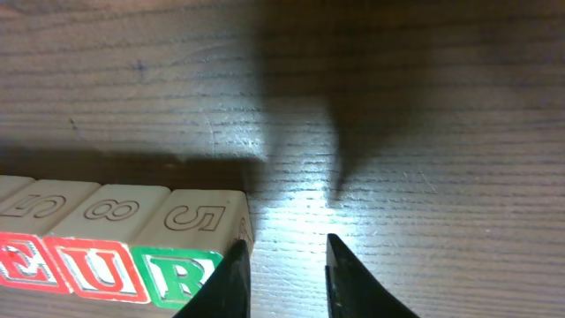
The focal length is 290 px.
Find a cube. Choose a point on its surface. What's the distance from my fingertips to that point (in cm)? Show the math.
Where the fingertips would meet: pixel (279, 263), depth ~ 9.5 cm
Cube: pixel (195, 228), depth ~ 9.1 cm
Ahead = object depth - fingertip depth = 9.1 - 9.5 = -0.4 cm
Right of the fingertips ~ -2.7 cm
Down from the fingertips ~ -1.2 cm
Straight-line distance = sqrt(ahead**2 + right**2 + down**2) = sqrt((-0.4)**2 + (-2.7)**2 + (-1.2)**2) = 3.0 cm
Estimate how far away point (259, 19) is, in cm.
7.9
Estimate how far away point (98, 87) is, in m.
0.10
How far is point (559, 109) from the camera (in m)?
0.08
